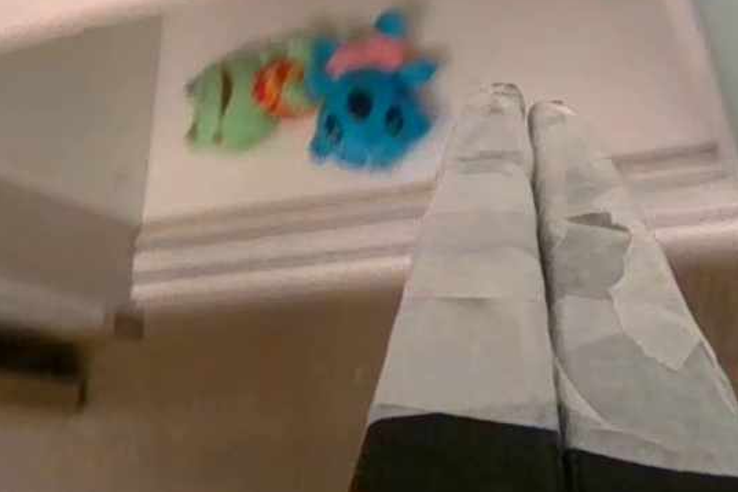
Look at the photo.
What would you say the width of the green plush toy at (x=249, y=96) is? Report lengths in inches. Just the number. 5.6
